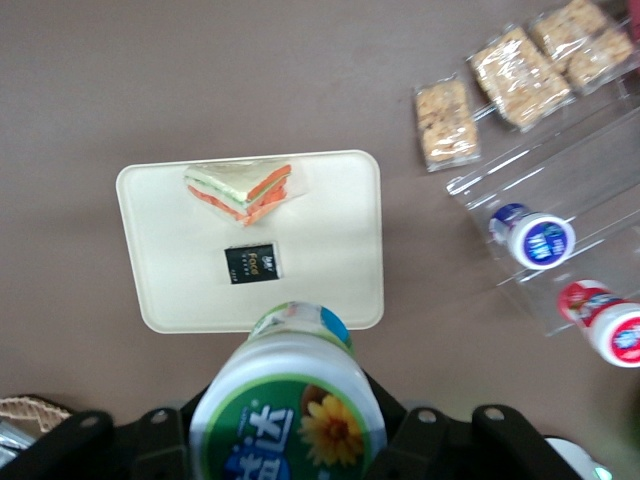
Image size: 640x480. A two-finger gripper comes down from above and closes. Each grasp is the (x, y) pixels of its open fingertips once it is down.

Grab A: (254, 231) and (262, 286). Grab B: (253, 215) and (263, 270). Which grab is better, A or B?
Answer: A

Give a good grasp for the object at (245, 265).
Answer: [[250, 235], [260, 283]]

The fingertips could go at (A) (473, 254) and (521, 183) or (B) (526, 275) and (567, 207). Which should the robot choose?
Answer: B

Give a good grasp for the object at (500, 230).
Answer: [[509, 266], [553, 204]]

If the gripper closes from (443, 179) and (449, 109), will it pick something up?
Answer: No

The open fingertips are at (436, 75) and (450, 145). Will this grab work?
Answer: No

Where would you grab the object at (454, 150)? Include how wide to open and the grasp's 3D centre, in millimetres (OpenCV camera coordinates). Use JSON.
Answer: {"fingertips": [[410, 137], [480, 122]], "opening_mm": 88, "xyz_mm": [152, -140, 486]}

